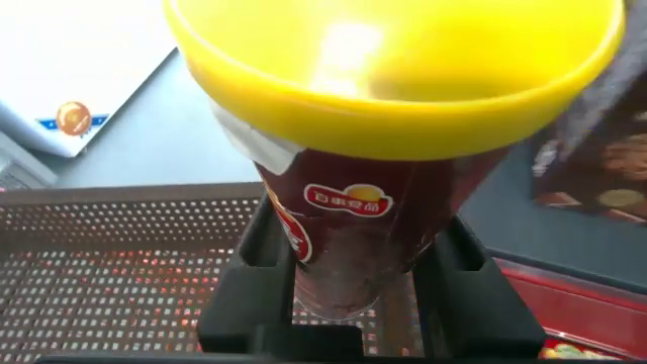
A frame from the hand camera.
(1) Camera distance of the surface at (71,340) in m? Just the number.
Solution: 0.333
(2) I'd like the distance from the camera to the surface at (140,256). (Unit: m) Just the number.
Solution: 0.376
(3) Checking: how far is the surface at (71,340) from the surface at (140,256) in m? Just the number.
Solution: 0.100
